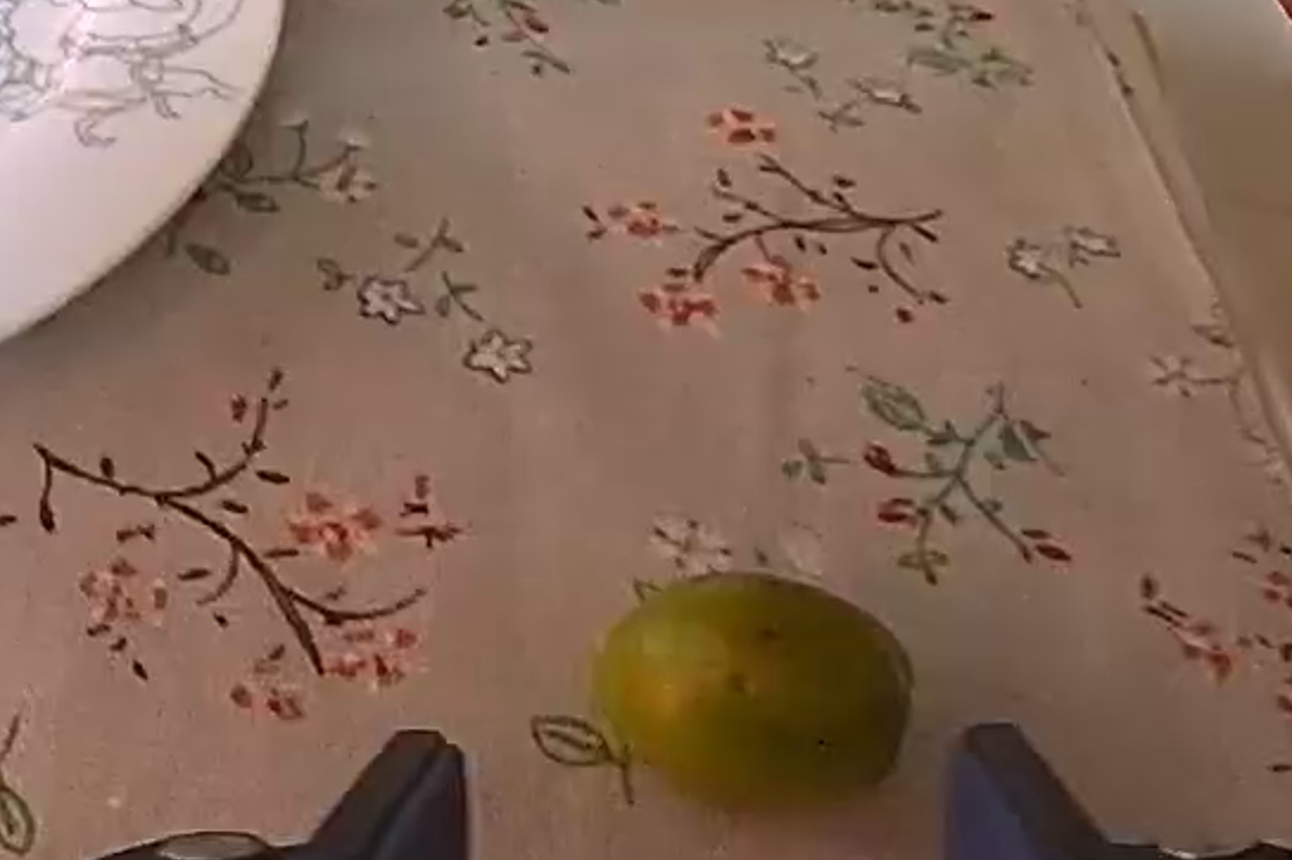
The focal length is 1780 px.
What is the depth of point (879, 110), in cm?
31.7
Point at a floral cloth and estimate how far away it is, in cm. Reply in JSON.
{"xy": [478, 367], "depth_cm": 24.9}
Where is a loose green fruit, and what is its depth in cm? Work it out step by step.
Position in the image: (756, 687)
Edge pixels: (590, 693), (913, 693)
Apparent size = 913 − 590 = 323 px
Actual size ≈ 3.7 cm
Depth = focal length × actual size ÷ apparent size = 1780 × 3.7 ÷ 323 = 20.4 cm
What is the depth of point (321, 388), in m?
0.24
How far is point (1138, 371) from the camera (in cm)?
28.5
